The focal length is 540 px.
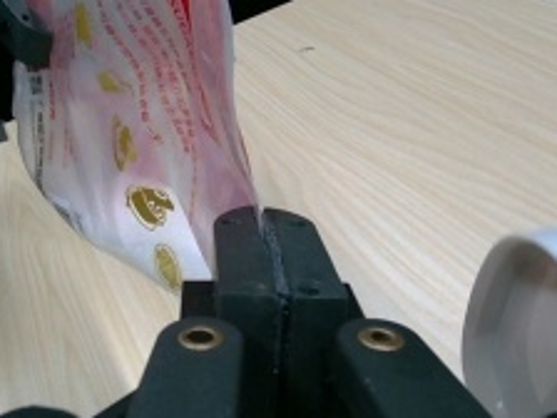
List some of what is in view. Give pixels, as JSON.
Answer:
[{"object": "pouch", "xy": [140, 95]}]

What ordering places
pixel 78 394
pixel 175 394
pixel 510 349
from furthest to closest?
pixel 78 394, pixel 510 349, pixel 175 394

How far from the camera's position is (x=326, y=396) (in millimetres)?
83

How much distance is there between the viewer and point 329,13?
1.945 feet

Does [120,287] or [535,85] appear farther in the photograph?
[535,85]

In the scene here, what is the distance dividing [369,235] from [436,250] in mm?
42

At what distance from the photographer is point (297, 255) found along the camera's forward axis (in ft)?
0.311

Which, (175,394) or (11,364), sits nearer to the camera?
(175,394)

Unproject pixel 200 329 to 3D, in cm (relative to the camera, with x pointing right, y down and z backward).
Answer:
(-1.1, 1.7, -7.4)

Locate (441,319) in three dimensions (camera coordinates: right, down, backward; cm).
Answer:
(8.8, 6.1, -30.9)

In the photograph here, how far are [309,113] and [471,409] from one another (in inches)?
16.38

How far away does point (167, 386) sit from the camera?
62 mm

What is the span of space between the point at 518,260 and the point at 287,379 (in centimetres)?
7.2

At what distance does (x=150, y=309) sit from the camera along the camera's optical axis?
1.100ft

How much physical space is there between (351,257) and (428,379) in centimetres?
28.1

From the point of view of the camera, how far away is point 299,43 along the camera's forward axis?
55.5cm

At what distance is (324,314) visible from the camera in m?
0.083

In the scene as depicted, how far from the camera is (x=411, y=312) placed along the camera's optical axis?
0.314m
